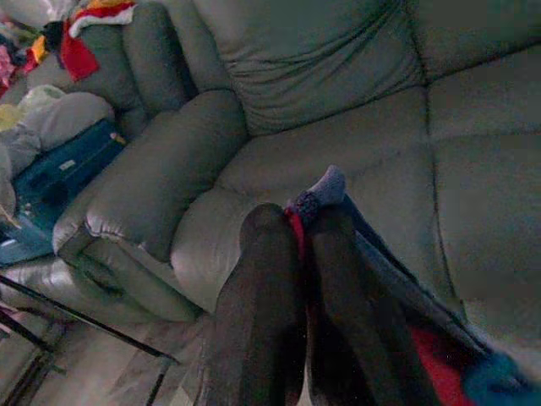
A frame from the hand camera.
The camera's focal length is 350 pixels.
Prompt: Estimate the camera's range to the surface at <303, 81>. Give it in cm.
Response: Approximately 83.1cm.

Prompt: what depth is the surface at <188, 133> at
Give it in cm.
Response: Close to 85.0cm.

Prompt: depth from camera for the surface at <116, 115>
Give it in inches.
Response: Looks like 45.3in.

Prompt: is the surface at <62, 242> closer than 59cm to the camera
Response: no

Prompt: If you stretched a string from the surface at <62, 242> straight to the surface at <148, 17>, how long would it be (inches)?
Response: My estimate is 27.0in.

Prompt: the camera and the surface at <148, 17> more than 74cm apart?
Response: yes

